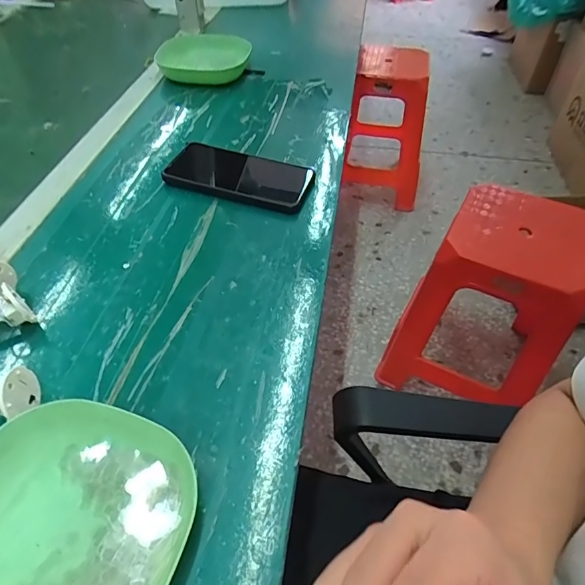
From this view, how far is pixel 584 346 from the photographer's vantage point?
129.0cm

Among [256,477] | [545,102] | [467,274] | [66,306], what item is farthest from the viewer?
[545,102]

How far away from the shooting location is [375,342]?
126.1 centimetres

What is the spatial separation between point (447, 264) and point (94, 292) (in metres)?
0.663

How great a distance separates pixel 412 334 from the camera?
1.003 m

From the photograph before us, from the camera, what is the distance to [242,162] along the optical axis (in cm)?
52.2

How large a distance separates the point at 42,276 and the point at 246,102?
1.312ft

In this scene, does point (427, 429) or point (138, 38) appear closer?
point (427, 429)

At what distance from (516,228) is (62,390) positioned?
86.1cm

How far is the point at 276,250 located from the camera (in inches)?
16.70

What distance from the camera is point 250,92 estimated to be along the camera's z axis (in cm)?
66.9

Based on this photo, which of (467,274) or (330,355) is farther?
(330,355)

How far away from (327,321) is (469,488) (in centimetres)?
56.4

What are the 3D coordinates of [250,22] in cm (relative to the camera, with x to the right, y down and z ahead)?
(-9.8, -62.5, 99.4)

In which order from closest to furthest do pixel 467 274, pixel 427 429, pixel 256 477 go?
pixel 256 477 < pixel 427 429 < pixel 467 274

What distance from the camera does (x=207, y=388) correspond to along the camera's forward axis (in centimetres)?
32.7

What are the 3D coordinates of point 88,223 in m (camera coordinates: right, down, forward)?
(-0.213, -0.072, 0.448)

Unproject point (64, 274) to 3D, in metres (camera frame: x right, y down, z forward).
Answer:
(-0.212, -0.017, 0.399)

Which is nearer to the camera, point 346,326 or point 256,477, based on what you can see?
point 256,477

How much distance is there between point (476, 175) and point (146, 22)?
1457 mm

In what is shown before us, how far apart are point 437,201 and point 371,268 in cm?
46.8

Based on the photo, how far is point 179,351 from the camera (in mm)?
347

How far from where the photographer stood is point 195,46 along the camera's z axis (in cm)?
69.5
